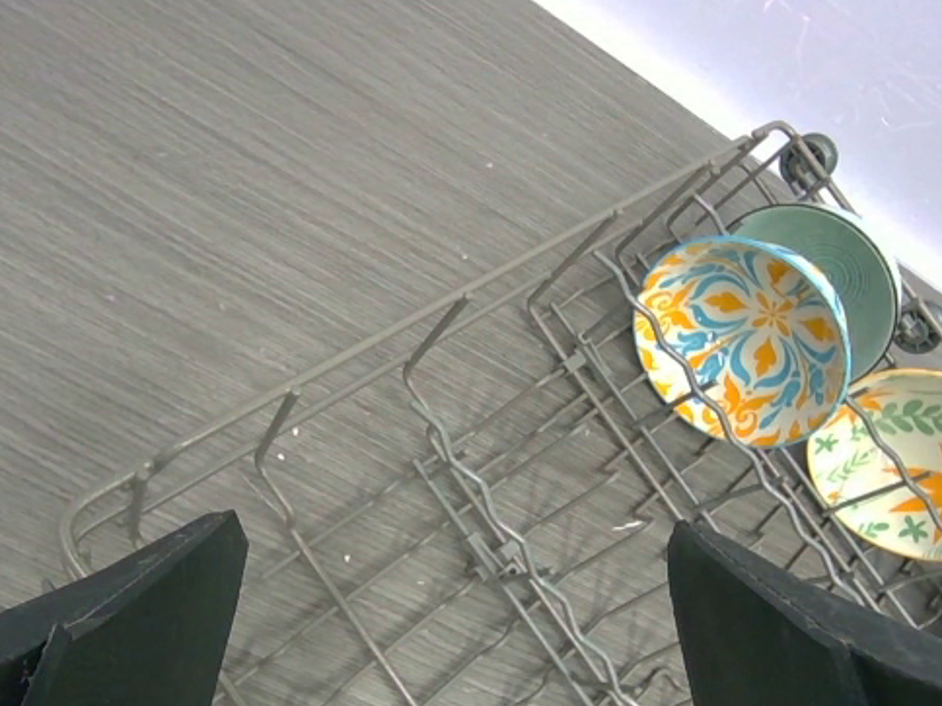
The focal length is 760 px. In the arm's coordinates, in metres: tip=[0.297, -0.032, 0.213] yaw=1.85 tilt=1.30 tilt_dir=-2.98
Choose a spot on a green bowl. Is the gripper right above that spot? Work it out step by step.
Green bowl: pixel (826, 236)
Spot straight below the gripper: (268, 657)
Error right in the picture ≈ 0.242 m
Error up in the picture ≈ 0.213 m
Picture right, in the arm's axes = (cos(yaw), sin(yaw)) = (cos(1.85), sin(1.85)) = (-0.276, 0.961)
Picture up, in the arm's axes = (-sin(yaw), cos(yaw)) = (-0.961, -0.276)
Move = error right × picture right + error up × picture up = 0.242 × (-0.276, 0.961) + 0.213 × (-0.961, -0.276) = (-0.271, 0.174) m
Target = tip + move = (0.297, -0.032) + (-0.271, 0.174) = (0.026, 0.142) m
Distance to move = √((-0.271)² + 0.174²) = 0.322 m
Lined up (within 0.02 m)? 0.322 ≥ 0.02, so no
